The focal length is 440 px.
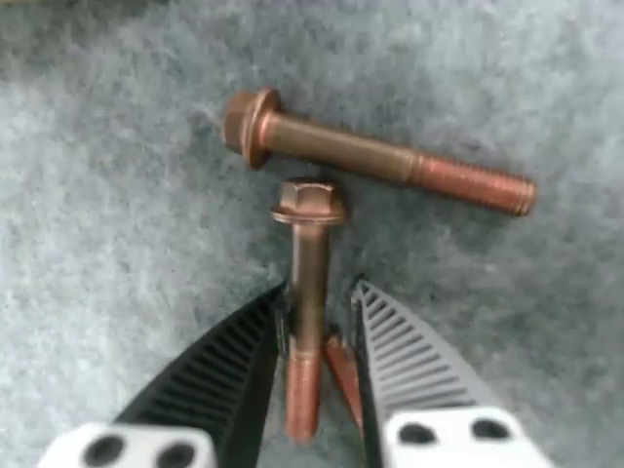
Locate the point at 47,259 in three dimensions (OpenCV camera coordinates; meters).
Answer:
(-0.084, 0.008, 0.140)

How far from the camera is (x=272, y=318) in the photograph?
0.359 feet

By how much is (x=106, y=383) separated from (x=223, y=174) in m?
0.084

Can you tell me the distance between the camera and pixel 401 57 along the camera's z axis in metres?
0.095

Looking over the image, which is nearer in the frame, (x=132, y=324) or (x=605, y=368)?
(x=605, y=368)

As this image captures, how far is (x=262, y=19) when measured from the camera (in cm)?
10.2

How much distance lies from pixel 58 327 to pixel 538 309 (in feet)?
0.470

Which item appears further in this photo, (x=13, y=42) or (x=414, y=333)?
(x=13, y=42)

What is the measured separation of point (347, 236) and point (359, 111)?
0.030 m

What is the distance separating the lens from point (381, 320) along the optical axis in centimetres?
10.3

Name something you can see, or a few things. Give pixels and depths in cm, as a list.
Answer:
- bolt [309, 253]: 10.5 cm

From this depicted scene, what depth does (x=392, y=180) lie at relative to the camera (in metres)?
0.098

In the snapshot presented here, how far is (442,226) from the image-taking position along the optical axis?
0.101 metres

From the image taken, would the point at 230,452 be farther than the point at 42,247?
No

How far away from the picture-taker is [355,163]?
0.322 ft

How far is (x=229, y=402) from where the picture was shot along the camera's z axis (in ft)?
0.285

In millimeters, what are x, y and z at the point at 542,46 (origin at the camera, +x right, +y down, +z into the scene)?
(45, -37, 87)

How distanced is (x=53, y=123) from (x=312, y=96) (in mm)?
79
